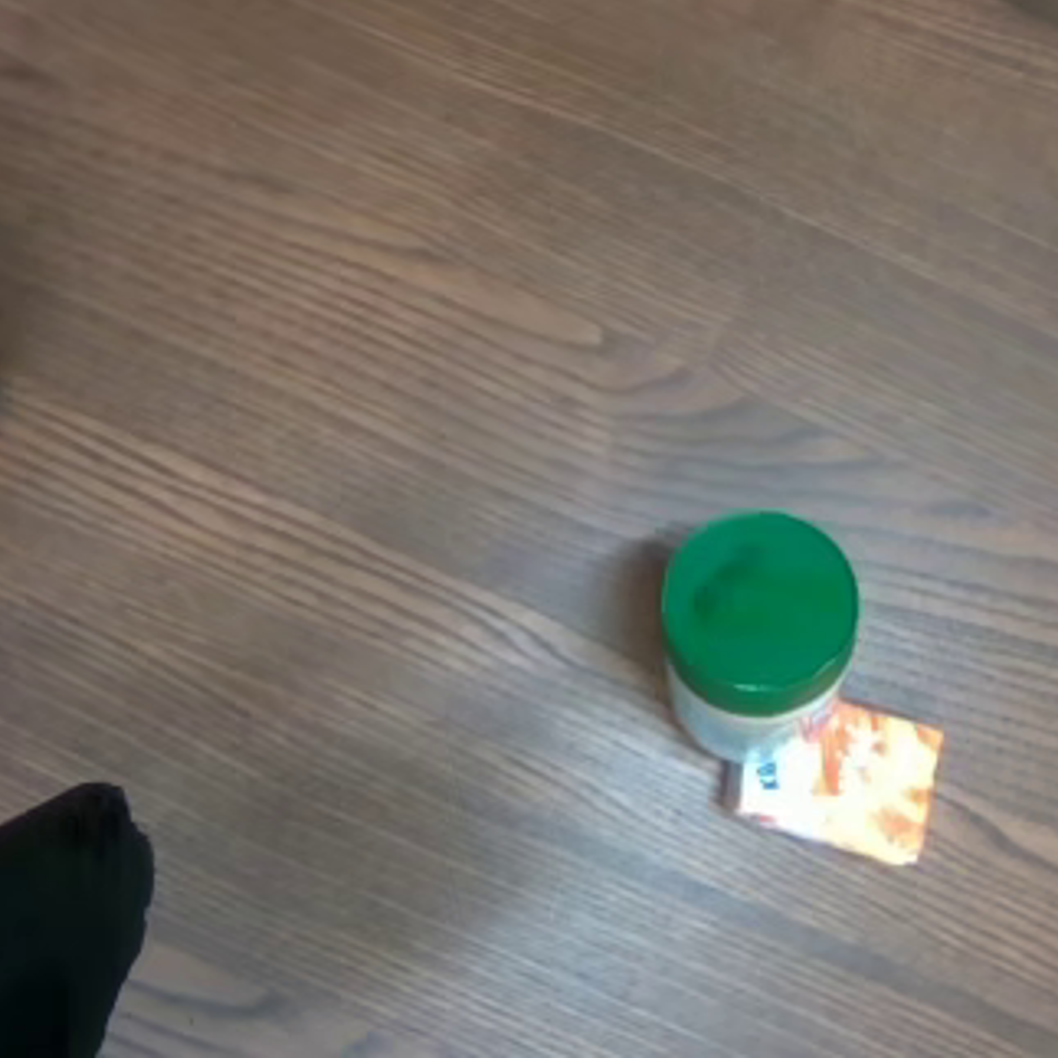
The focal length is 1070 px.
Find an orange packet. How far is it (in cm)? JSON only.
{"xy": [833, 791], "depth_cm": 40.3}
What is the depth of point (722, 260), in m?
0.48
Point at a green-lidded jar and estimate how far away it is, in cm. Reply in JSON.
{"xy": [761, 584], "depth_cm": 35.4}
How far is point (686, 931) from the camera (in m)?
0.41
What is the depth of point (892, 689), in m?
0.44
